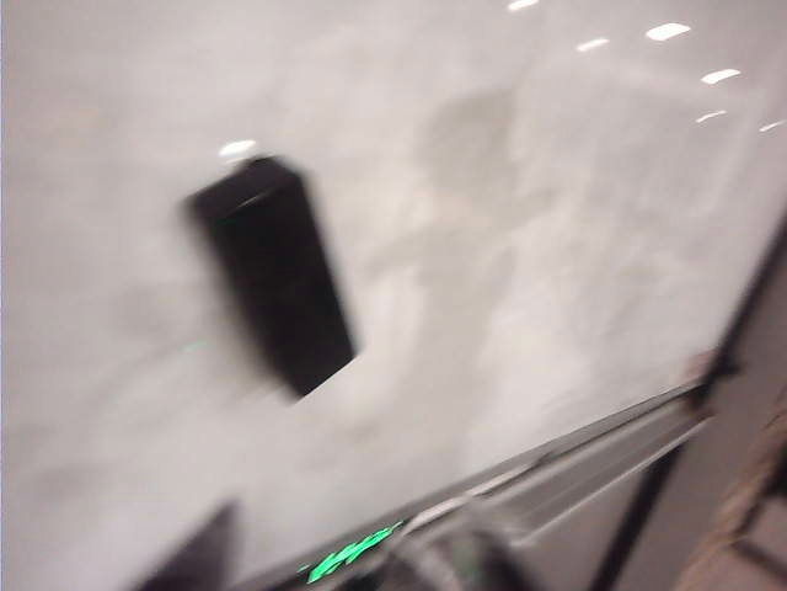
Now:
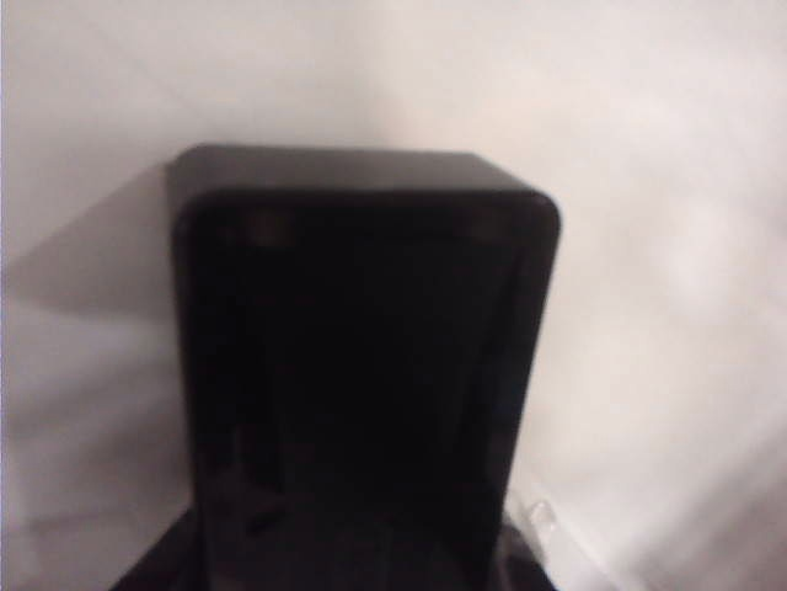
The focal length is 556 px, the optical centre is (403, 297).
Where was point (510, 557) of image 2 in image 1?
on the gripper
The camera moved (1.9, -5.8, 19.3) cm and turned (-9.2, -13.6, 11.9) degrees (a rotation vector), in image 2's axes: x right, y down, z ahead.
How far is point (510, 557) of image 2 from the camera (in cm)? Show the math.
Match in image 1: it moves with the camera, so can't triangulate
Estimated depth ≈ 8.5 cm
